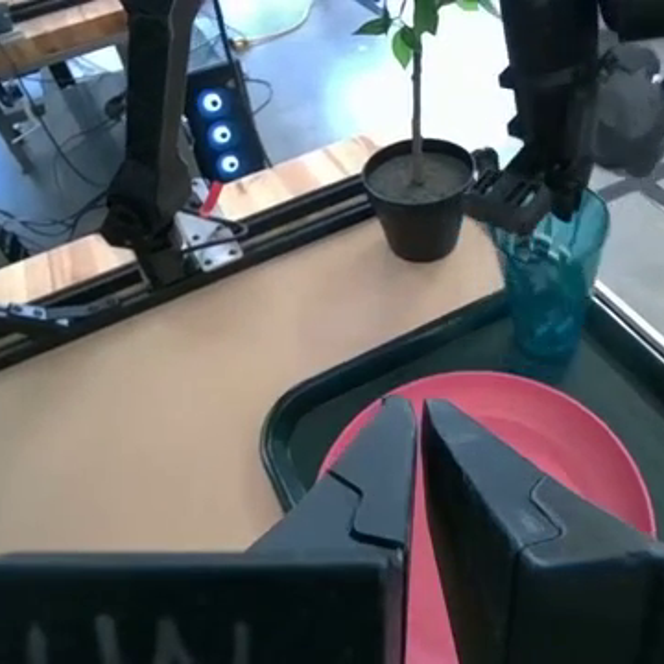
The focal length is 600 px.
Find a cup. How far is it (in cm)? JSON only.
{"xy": [548, 259], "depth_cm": 49.4}
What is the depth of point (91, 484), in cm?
56.5
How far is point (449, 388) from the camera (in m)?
0.537
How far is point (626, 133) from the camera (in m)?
0.397
